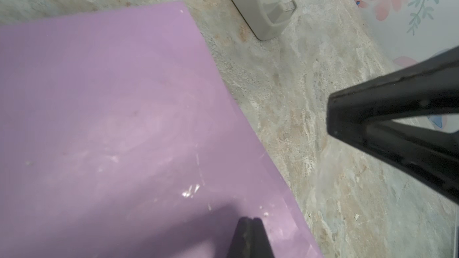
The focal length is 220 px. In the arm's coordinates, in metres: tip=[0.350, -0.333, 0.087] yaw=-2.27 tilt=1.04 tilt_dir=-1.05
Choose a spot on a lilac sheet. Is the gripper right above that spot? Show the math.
Lilac sheet: at (106, 165)
Spot straight below the gripper: (189, 228)
Offset right in the picture ~ -0.057 m
Offset up in the picture ~ 0.020 m
Picture right, in the arm's axes = (cos(yaw), sin(yaw)) = (cos(-2.27), sin(-2.27)) = (-0.644, -0.765)
Picture up, in the arm's axes = (-sin(yaw), cos(yaw)) = (0.765, -0.644)
Move = offset right * picture right + offset up * picture up = -0.057 * (-0.644, -0.765) + 0.020 * (0.765, -0.644) = (0.052, 0.031) m
New position = tip + move = (0.350, -0.333) + (0.052, 0.031) = (0.402, -0.302) m
Distance to move = sqrt(0.052**2 + 0.031**2) = 0.061 m
Lined up (within 0.02 m)? 0.061 >= 0.02, so no
